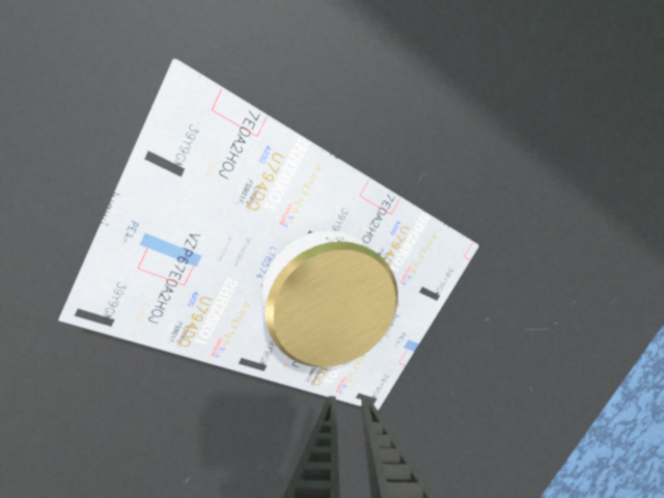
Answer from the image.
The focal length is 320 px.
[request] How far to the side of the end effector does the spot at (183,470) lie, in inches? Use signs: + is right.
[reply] -5.2
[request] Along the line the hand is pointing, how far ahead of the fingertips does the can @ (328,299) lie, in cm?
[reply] 6.1
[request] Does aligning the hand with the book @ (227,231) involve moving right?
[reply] no
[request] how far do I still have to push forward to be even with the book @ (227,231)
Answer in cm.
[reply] 7.6
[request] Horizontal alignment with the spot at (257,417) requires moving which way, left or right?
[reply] left
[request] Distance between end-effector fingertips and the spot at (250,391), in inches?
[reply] 6.3
